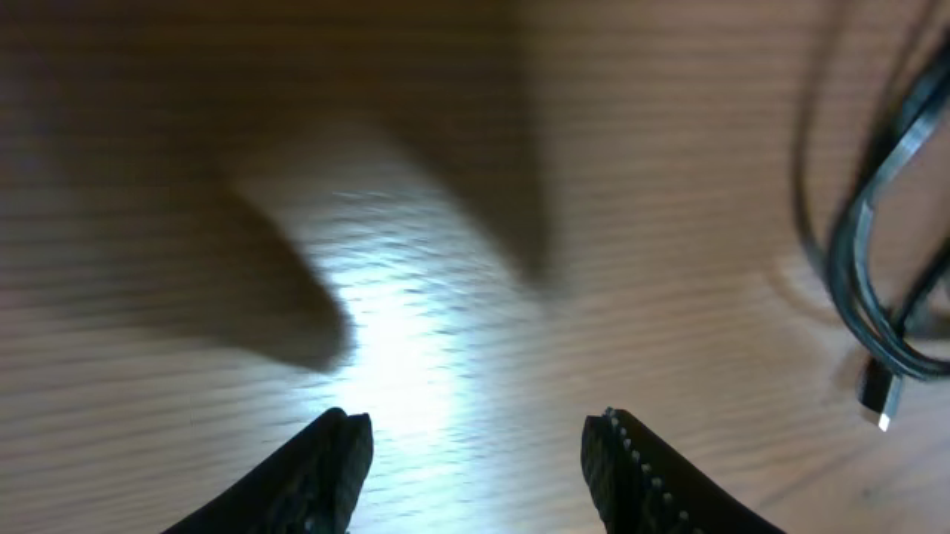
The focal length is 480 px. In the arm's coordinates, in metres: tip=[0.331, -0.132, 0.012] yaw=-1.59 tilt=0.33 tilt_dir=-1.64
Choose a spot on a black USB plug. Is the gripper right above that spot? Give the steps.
Black USB plug: pixel (882, 386)
Spot straight below the gripper: (442, 366)
Error right in the image ≈ 0.173 m
Error up in the image ≈ -0.049 m
Image right, in the arm's axes = (cos(yaw), sin(yaw)) = (cos(-1.59), sin(-1.59)) = (-0.019, -1.000)
Image up, in the arm's axes = (-sin(yaw), cos(yaw)) = (1.000, -0.019)
Move = error right · image right + error up · image up = 0.173 · (-0.019, -1.000) + (-0.049) · (1.000, -0.019) = (-0.052, -0.172) m
New position = tip + move = (0.331, -0.132) + (-0.052, -0.172) = (0.279, -0.304) m
Length of the move = √((-0.052)² + (-0.172)²) = 0.180 m
Lined up (within 0.02 m)? 0.180 ≥ 0.02, so no
